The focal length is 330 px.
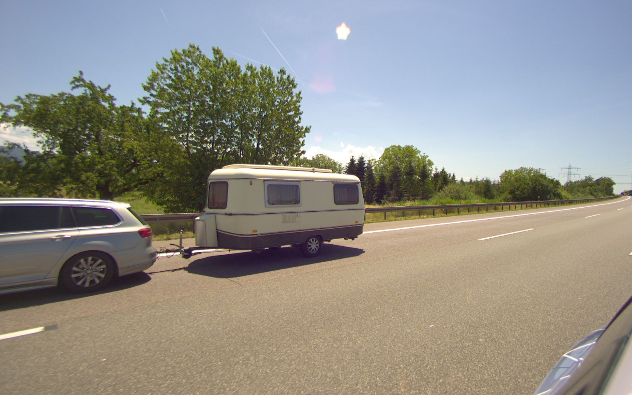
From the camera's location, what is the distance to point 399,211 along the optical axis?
24.3 metres

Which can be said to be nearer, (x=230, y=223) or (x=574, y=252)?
(x=230, y=223)

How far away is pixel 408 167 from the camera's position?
5358cm

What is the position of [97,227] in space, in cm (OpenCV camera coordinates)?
(-340, 52, 517)

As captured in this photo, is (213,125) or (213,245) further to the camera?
(213,125)

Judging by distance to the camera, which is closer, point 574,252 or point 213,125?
point 574,252

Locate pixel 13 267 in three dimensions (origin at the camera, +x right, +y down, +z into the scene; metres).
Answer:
(-4.06, 0.97, 4.44)

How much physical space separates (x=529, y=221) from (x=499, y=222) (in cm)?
236

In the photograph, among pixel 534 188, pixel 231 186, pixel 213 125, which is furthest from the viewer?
pixel 534 188

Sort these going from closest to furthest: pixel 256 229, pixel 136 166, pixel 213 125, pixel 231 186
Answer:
1. pixel 256 229
2. pixel 231 186
3. pixel 213 125
4. pixel 136 166

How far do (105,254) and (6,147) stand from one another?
19.7 meters

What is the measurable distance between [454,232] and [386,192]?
161 ft

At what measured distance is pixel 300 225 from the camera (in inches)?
300

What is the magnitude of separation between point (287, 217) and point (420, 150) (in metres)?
66.4

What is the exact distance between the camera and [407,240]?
10582 millimetres

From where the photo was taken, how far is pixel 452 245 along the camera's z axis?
31.7 feet

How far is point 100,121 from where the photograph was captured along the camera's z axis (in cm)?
1816

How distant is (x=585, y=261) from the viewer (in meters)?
7.29

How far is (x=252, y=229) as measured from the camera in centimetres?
714

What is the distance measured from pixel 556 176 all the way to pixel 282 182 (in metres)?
79.8

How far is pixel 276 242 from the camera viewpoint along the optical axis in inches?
282

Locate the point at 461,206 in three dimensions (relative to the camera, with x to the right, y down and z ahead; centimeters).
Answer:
(1206, 101, 2624)

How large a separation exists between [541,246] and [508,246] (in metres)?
0.94
